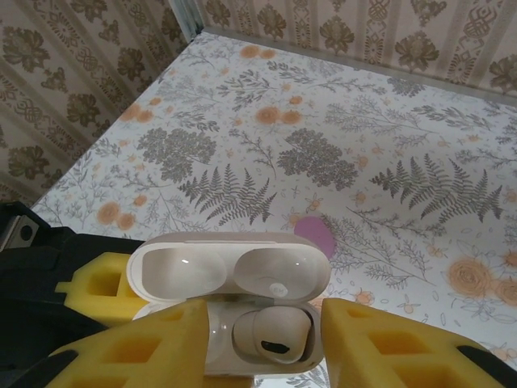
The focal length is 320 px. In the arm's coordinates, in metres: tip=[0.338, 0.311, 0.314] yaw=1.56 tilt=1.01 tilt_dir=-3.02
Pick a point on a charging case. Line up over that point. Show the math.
Charging case: pixel (230, 271)
Going straight down, the gripper lands at: (264, 314)
Offset right in the image ≈ -0.008 m
Offset up in the image ≈ 0.011 m
Image right, in the arm's axes = (cos(yaw), sin(yaw)) = (cos(1.56), sin(1.56)) = (0.011, 1.000)
Image up, in the arm's axes = (-sin(yaw), cos(yaw)) = (-1.000, 0.011)
Move = offset right × image right + offset up × image up = -0.008 × (0.011, 1.000) + 0.011 × (-1.000, 0.011) = (-0.011, -0.008) m
Target = tip + move = (0.338, 0.311) + (-0.011, -0.008) = (0.327, 0.303) m
Distance to move = √((-0.011)² + (-0.008)²) = 0.014 m
Lined up already (within 0.02 m)? 0.014 < 0.02, so yes
